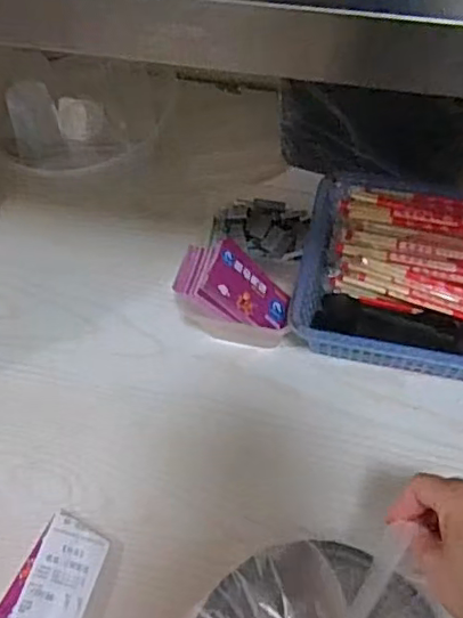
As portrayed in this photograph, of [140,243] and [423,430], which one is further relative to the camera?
[140,243]

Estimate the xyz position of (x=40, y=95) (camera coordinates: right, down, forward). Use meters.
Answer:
(-0.201, -0.225, 0.676)

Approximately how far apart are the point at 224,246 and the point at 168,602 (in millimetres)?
301

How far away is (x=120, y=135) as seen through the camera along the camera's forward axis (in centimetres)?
71.5

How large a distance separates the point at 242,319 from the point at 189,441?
11.9 centimetres

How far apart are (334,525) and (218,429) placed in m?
0.130

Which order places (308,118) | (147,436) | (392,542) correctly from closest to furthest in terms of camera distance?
(392,542), (147,436), (308,118)

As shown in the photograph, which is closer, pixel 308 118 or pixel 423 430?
pixel 423 430

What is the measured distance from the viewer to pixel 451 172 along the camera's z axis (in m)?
0.683

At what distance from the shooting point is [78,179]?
722 mm

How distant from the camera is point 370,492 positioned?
544 millimetres

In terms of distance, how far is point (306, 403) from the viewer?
1.942ft

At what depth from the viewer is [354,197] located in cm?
62.4

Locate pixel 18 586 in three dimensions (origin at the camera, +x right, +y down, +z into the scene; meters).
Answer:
(-0.171, 0.223, 0.525)

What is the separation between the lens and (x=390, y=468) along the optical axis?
0.552m

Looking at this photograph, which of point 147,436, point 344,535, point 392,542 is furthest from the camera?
point 147,436

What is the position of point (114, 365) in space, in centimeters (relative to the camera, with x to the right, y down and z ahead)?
(-11.2, 5.4, 62.4)

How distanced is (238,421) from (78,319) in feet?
0.644

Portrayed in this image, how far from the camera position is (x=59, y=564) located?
20.91 inches

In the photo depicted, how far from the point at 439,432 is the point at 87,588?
1.054ft

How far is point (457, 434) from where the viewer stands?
0.562m

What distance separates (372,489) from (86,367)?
0.939 feet
